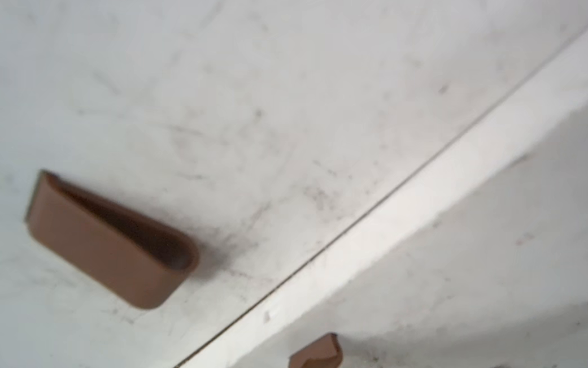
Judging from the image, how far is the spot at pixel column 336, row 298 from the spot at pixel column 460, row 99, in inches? 1.9
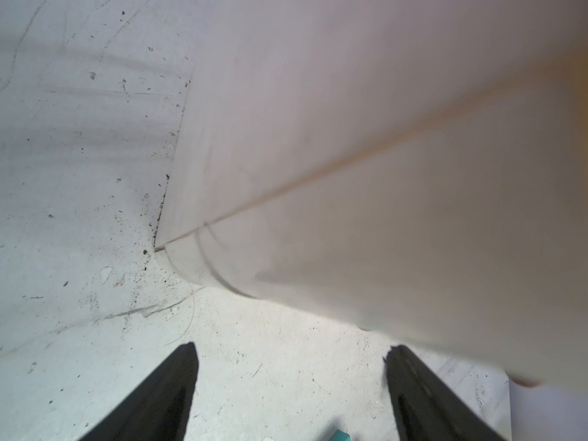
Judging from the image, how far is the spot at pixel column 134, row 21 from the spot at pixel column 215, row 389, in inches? 12.0
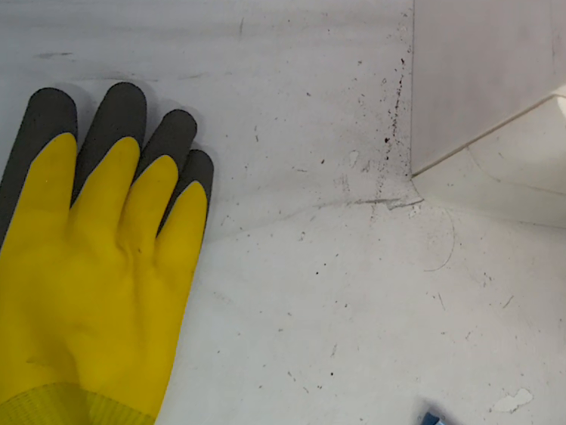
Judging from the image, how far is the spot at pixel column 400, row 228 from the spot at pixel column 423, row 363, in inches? 3.4
